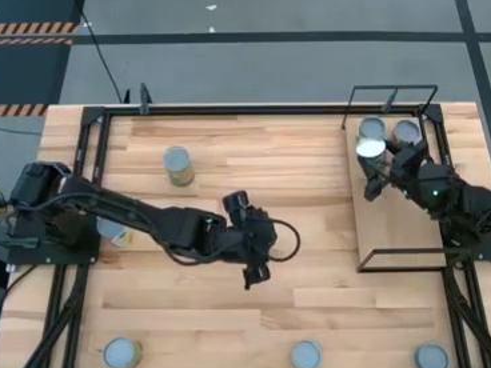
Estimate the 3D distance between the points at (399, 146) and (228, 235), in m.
0.489
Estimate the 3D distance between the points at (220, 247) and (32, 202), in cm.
30.4
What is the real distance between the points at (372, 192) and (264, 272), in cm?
29.7
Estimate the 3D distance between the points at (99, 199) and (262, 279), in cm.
33.5
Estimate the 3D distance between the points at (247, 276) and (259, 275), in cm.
3.1
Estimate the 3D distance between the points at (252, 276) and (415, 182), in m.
0.399
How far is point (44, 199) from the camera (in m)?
0.680
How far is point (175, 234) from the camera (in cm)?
68.9
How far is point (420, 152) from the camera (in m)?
0.941
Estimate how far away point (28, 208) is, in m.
0.653
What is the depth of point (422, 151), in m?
0.942
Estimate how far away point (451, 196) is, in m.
0.852
